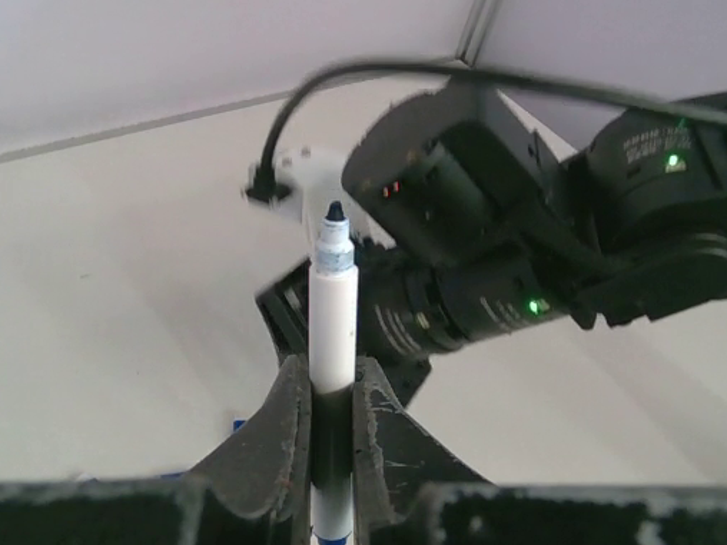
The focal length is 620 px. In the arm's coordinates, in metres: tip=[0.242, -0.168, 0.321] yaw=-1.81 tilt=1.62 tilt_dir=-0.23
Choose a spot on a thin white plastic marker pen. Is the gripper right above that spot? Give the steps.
Thin white plastic marker pen: pixel (332, 269)
Where the gripper would land: below the image
Offset right in the image: about -0.008 m
Offset up in the image: about -0.008 m (measured in the arm's xy plane; from this camera angle, the point appears above the landing spot)
Image right, in the arm's axes = (cos(yaw), sin(yaw)) = (cos(-1.81), sin(-1.81)) = (-0.237, -0.972)
Image up, in the arm's axes = (-sin(yaw), cos(yaw)) = (0.972, -0.237)
Move = offset right * image right + offset up * image up = -0.008 * (-0.237, -0.972) + (-0.008) * (0.972, -0.237) = (-0.006, 0.010) m
Target = tip + move = (0.242, -0.168) + (-0.006, 0.010) = (0.236, -0.158) m
Length of the move = sqrt((-0.006)^2 + 0.010^2) = 0.012 m
Lined up (within 0.02 m)? 0.012 < 0.02, so yes
